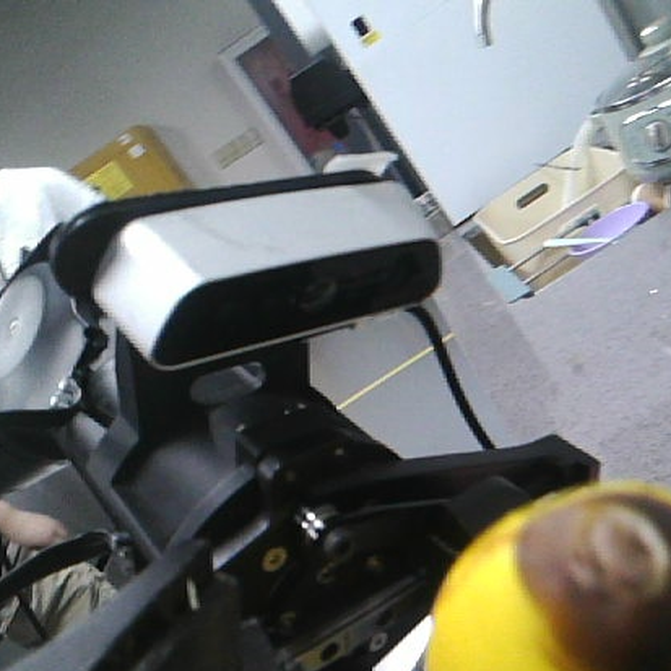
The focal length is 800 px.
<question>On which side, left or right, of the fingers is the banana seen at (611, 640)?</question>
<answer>With respect to the fingers, the banana seen at (611, 640) is located on the right.</answer>
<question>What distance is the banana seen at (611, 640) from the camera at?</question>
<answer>From the viewpoint of this photo, the banana seen at (611, 640) is 2.6 inches away.</answer>
